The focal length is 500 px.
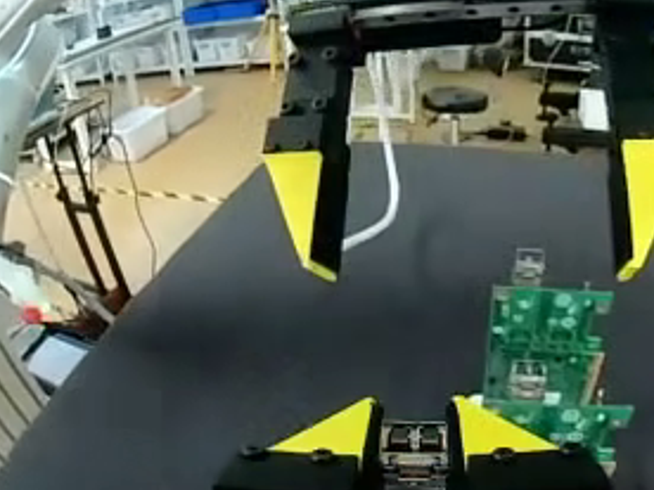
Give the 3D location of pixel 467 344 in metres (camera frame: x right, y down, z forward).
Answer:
(0.119, 0.087, 0.414)

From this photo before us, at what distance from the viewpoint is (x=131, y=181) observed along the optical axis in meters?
2.790

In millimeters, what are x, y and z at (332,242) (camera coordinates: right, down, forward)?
(2, -1, 155)

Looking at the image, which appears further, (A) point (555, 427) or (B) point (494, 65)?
(B) point (494, 65)

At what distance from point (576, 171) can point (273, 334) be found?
479 millimetres

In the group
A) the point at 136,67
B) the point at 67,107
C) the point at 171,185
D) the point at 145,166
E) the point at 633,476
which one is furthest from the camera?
the point at 136,67

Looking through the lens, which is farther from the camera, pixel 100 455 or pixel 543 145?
pixel 543 145

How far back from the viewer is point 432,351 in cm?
41.5

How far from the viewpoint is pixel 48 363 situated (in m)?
1.031

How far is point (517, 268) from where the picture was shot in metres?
0.240

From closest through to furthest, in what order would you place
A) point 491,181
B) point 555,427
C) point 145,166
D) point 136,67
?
point 555,427
point 491,181
point 145,166
point 136,67

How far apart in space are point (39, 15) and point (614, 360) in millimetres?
843

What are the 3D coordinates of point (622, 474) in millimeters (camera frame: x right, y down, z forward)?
(196, 166, 278)

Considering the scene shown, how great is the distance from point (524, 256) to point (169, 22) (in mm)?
3888

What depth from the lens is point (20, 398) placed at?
653 mm

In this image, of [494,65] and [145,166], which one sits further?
[494,65]

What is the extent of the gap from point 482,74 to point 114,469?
3.937m

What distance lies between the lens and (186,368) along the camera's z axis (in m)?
0.436

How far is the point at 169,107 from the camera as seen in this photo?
3.221 metres

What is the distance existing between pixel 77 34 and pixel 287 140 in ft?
18.386

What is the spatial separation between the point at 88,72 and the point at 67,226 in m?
4.058

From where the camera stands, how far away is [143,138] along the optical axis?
3.067m

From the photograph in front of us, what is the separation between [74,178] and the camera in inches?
116.80
